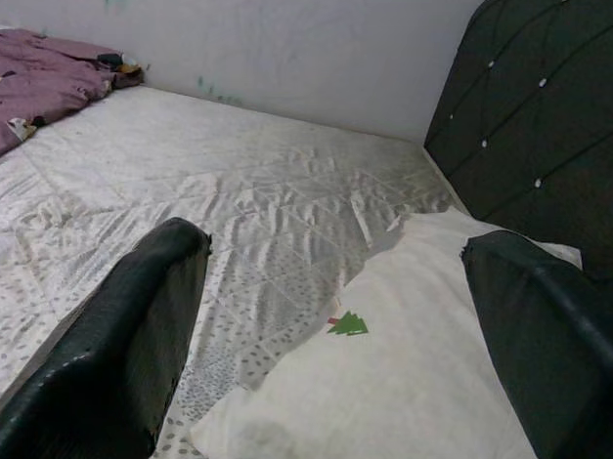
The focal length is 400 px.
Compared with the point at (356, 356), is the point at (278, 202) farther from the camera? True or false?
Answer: True
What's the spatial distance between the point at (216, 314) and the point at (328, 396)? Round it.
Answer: 10 inches
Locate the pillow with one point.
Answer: (382, 385)
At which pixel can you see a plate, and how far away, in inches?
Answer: This photo doesn't show any plate.
